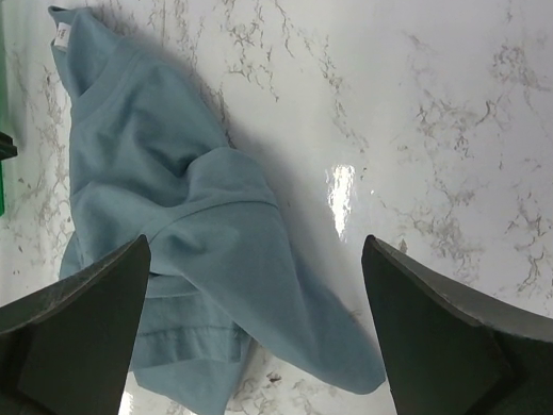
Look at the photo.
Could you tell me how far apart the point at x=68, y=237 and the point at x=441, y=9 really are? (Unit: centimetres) About 43.4 cm.
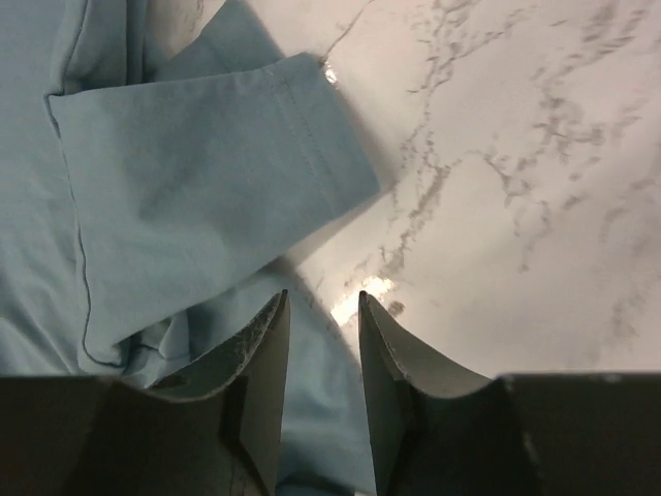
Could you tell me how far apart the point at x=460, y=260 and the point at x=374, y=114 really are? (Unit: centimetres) About 7.6 cm.
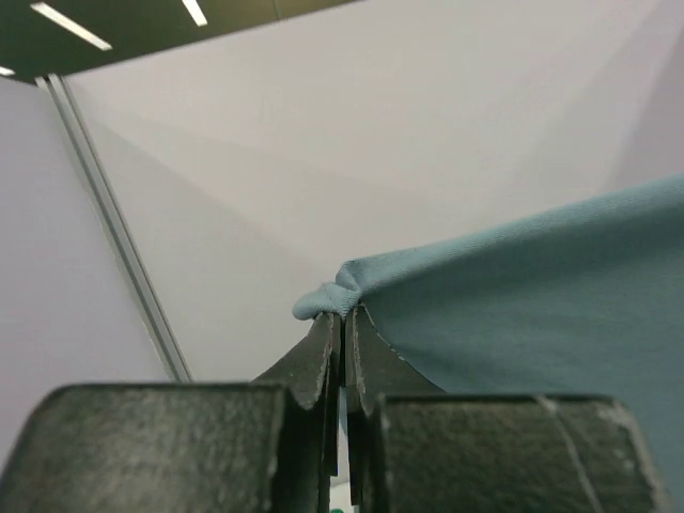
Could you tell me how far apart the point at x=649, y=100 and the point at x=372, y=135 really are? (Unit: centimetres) About 55.6 cm.
